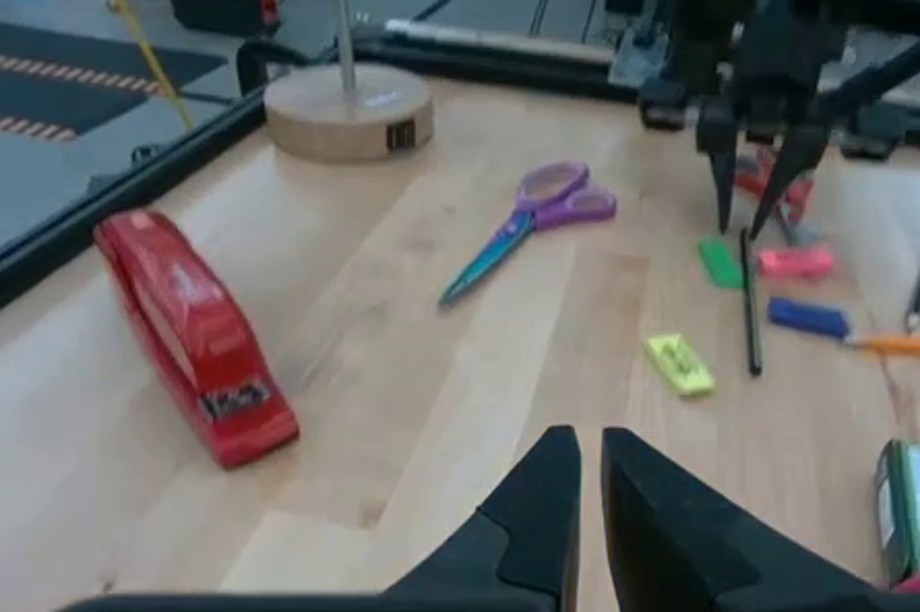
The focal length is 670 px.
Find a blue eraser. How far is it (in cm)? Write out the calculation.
Position in the image: (821, 319)
Edges: (767, 308), (848, 325)
Apparent size = sqrt((848 - 767)^2 + (325 - 308)^2) = 83 px
True size ≈ 4.7 cm
Depth = focal length * true size / apparent size = 670 * 4.7 / 83 = 37.9 cm
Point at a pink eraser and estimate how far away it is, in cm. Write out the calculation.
Position in the image: (803, 261)
Edges: (757, 260), (834, 260)
Apparent size = 834 - 757 = 77 px
True size ≈ 5.0 cm
Depth = focal length * true size / apparent size = 670 * 5.0 / 77 = 43.5 cm
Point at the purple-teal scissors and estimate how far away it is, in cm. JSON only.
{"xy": [559, 201], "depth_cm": 49.4}
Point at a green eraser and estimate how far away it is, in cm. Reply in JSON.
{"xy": [716, 255], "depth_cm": 45.3}
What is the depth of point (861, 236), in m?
0.49
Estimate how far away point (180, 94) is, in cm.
280.2
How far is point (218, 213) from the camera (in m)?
0.46
